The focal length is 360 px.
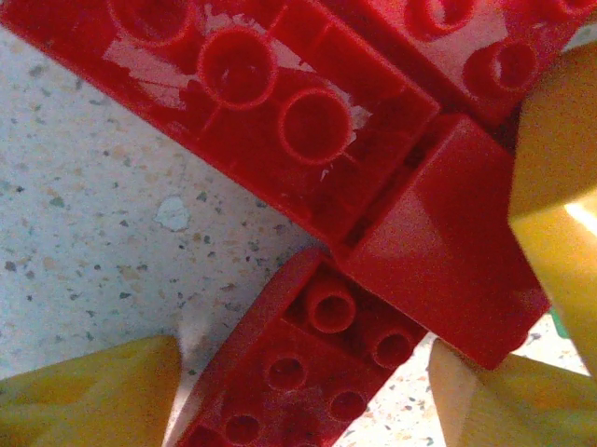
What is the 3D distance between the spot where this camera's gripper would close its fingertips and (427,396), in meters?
0.044

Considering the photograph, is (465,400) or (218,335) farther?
(218,335)

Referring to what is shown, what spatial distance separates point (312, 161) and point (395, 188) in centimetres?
1.5

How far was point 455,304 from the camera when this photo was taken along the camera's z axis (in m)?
0.063

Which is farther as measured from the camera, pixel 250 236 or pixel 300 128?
pixel 250 236

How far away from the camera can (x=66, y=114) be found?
78 millimetres

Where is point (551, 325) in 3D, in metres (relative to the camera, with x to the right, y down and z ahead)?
(0.075, 0.030, 0.106)

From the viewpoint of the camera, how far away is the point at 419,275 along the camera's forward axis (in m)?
0.061

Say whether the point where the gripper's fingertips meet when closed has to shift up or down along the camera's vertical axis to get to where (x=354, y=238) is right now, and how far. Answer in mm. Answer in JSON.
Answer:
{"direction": "up", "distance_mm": 31}

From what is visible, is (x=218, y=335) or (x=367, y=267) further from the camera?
(x=218, y=335)

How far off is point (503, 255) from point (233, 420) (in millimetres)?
63

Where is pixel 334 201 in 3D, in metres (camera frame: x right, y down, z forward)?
(0.007, -0.004, 0.068)

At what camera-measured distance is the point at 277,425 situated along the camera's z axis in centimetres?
8.1

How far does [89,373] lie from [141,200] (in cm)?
3.8

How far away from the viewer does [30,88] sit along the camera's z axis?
0.076 metres

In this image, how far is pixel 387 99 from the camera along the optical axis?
66mm

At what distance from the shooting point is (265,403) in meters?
0.078

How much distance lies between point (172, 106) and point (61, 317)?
6.2cm

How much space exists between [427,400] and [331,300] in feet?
0.184

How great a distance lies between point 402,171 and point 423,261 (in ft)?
0.051

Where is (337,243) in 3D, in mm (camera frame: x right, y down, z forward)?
(7, 4, 65)

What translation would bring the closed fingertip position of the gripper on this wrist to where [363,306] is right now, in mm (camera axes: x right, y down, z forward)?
(13, -15, -11)

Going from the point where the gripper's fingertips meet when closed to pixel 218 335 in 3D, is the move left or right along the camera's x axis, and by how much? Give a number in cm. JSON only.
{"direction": "left", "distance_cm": 2.2}

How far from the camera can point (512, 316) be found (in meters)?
0.065

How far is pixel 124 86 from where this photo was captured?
0.061m
